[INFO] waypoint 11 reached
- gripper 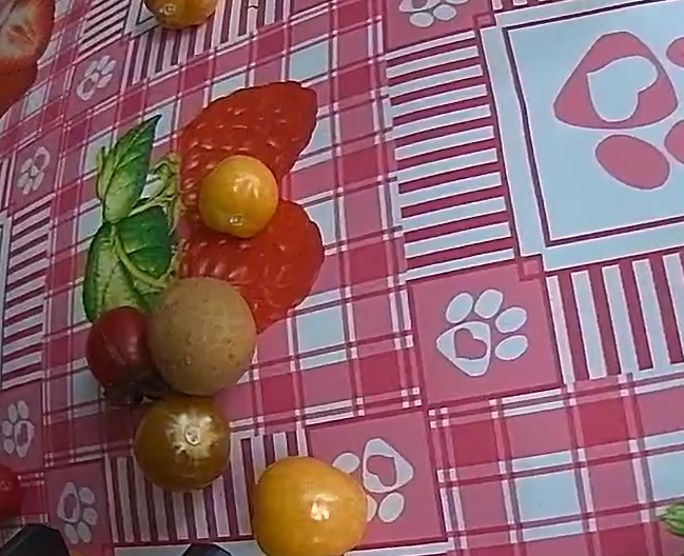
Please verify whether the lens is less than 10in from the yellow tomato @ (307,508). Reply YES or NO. YES
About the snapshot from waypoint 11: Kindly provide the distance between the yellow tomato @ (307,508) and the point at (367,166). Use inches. 3.2
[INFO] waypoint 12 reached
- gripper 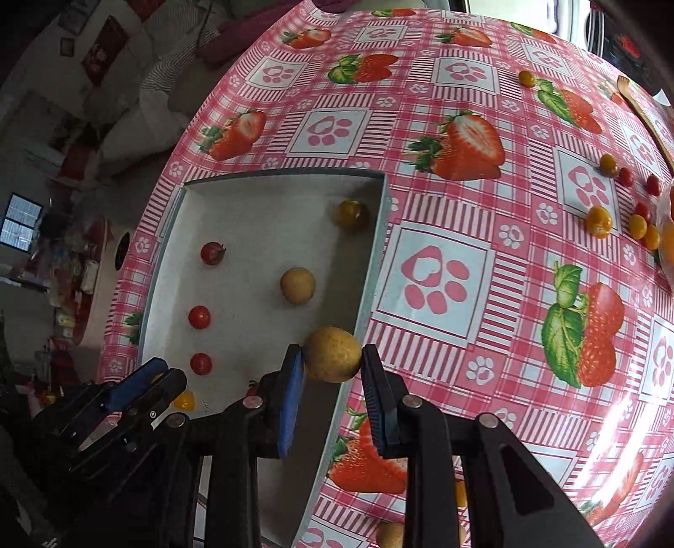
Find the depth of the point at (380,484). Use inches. 5.6
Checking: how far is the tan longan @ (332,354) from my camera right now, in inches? 4.2
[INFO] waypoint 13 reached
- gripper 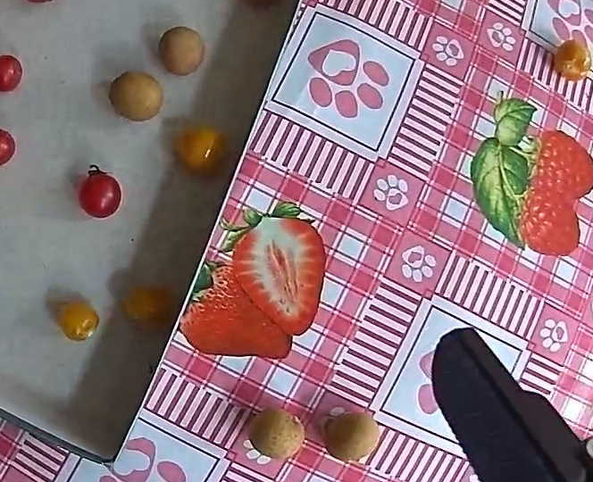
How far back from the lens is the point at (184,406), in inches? 10.7
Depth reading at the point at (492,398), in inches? 3.7
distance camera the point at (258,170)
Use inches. 11.2
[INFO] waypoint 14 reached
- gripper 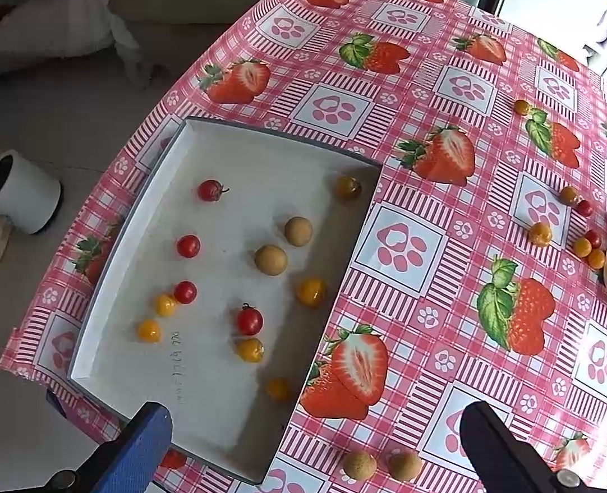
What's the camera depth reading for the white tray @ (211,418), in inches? 10.2
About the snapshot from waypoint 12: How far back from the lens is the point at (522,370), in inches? 5.0
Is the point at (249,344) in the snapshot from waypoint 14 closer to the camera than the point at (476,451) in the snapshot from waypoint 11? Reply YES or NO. NO
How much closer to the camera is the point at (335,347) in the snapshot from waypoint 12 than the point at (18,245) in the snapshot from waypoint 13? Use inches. 6.1
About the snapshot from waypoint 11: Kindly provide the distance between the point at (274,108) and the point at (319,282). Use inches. 2.2
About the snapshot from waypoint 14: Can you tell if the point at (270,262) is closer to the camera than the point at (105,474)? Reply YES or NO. NO
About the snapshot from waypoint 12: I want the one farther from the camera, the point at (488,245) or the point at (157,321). point at (157,321)
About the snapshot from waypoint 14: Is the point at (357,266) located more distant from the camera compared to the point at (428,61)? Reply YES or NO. NO
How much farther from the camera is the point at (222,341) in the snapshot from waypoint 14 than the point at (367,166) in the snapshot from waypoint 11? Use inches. 4.9
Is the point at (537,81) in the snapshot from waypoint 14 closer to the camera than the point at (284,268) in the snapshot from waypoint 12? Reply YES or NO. NO
